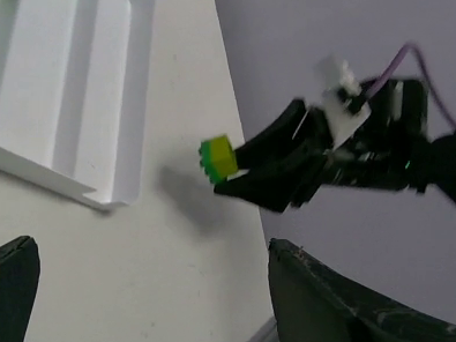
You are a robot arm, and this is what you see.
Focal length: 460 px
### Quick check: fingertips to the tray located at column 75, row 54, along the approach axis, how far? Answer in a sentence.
Only counting the approach direction, the tray located at column 75, row 54 is forward of the fingertip plane by 29.5 centimetres.

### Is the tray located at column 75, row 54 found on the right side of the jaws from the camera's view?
No.

